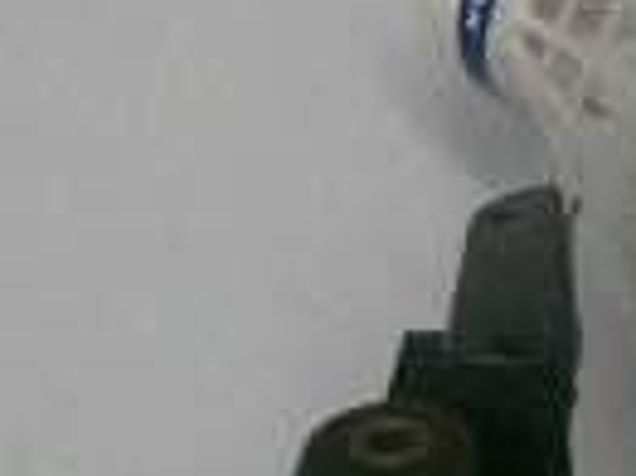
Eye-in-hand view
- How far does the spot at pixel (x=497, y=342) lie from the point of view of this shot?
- About 7.8 cm from the camera.
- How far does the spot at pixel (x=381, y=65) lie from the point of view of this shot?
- About 16.6 cm from the camera.
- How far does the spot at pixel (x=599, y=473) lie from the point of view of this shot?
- About 13.0 cm from the camera.
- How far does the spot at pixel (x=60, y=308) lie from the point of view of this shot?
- About 17.2 cm from the camera.
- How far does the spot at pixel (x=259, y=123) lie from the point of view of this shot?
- About 17.1 cm from the camera.
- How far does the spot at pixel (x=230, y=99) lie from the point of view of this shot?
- About 17.5 cm from the camera.
